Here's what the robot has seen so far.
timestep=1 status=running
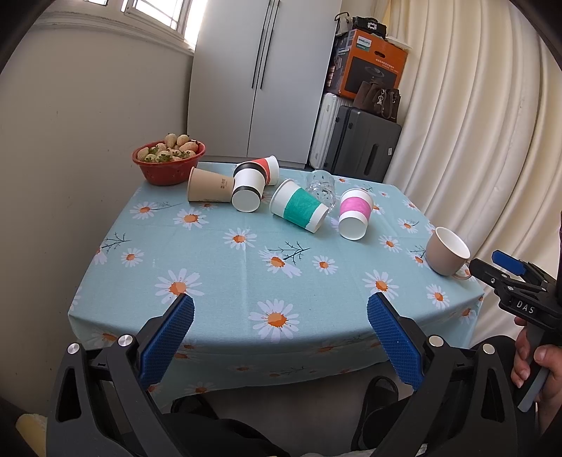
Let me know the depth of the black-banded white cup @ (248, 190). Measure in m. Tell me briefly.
Roughly 0.385 m.
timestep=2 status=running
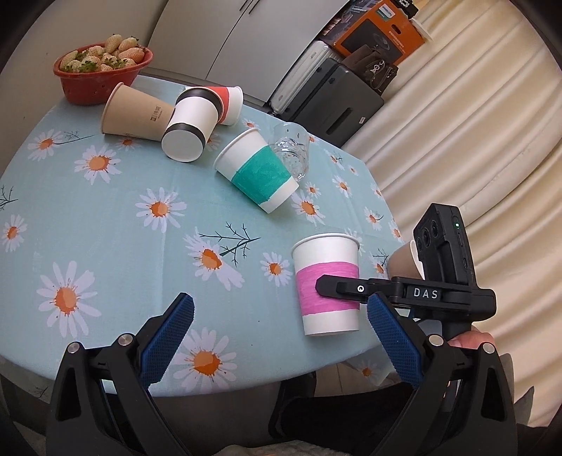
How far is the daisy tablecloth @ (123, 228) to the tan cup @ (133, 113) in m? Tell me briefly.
Approximately 0.139 m.
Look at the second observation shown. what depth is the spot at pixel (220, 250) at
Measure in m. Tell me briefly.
That's 0.219 m.
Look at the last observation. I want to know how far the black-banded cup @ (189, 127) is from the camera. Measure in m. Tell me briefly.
Roughly 0.210 m from the viewpoint.
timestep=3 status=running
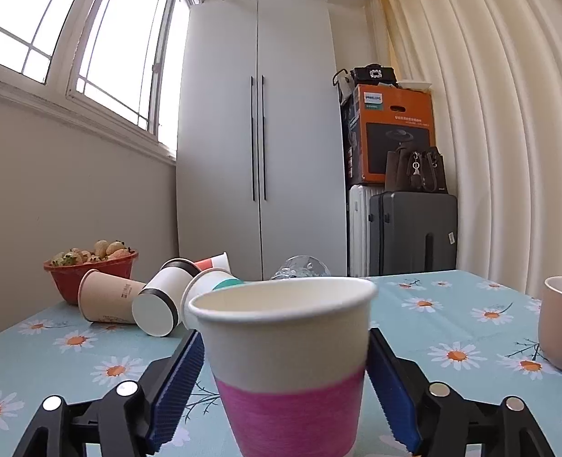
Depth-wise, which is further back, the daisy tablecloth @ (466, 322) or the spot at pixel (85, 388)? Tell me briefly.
The daisy tablecloth @ (466, 322) is farther.
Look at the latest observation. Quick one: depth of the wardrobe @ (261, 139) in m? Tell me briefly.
1.618 m or so.
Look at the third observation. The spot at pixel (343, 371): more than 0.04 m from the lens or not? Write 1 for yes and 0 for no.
1
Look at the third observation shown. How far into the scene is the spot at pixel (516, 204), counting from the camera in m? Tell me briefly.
0.764 m from the camera.
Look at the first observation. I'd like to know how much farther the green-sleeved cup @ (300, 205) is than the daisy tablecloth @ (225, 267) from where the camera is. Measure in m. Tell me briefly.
Close to 0.073 m.
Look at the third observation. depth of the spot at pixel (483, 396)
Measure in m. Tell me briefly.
Close to 0.135 m.
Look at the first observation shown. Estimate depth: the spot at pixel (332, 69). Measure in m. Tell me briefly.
Around 1.262 m.
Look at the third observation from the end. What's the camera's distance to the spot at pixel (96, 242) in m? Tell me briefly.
0.565 m.
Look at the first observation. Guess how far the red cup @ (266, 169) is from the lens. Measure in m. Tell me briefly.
Somewhere near 0.472 m.
